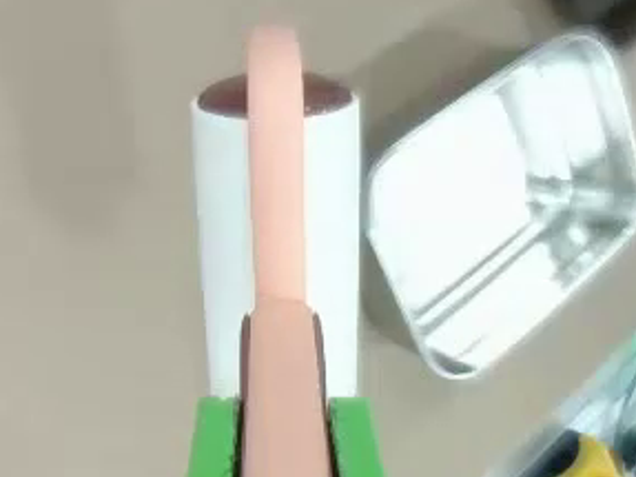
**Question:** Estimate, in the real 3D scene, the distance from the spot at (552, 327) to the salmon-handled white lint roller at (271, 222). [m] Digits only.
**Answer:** 0.384

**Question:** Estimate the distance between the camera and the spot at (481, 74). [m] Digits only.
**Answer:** 0.448

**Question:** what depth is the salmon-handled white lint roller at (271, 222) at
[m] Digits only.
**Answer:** 0.165

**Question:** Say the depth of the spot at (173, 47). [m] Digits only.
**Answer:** 0.351

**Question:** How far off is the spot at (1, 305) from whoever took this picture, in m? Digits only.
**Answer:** 0.324

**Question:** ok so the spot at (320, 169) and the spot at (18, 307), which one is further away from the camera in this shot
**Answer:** spot at (18, 307)

